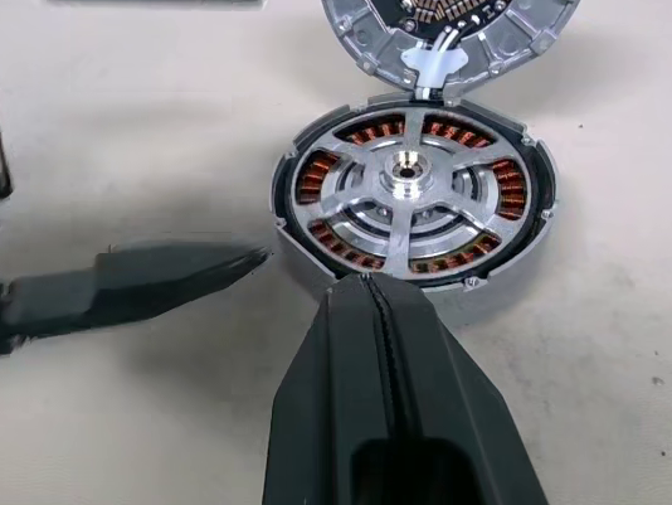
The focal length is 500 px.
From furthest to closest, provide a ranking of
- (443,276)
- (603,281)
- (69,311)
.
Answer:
(603,281)
(443,276)
(69,311)

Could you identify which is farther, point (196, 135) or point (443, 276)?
point (196, 135)

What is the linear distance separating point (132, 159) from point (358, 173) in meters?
0.121

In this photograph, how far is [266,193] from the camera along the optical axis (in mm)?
207

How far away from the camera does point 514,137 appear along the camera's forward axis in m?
0.173

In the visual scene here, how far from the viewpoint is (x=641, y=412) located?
13.7 cm

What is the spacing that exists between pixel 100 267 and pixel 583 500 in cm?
13.3

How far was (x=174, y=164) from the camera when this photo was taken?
224 mm

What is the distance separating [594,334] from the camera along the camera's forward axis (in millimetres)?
152

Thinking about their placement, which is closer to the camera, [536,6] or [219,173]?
[536,6]

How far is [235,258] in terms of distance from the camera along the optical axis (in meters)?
0.141

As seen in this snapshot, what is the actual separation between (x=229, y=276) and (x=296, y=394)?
0.075 m

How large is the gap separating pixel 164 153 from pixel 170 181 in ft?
0.071

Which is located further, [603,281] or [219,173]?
[219,173]

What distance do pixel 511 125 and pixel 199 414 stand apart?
140 mm

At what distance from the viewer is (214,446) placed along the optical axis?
0.469 feet

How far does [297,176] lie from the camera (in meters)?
0.171

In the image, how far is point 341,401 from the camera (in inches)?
2.49

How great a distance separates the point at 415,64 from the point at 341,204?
0.062 metres

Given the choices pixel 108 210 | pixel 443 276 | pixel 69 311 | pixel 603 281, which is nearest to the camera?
pixel 69 311

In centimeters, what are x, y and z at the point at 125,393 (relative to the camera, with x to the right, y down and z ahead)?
(-6.7, 4.5, 15.6)

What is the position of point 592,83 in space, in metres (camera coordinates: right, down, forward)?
(0.114, -0.075, 0.223)

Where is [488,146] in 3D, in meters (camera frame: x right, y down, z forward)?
(0.053, -0.037, 0.173)
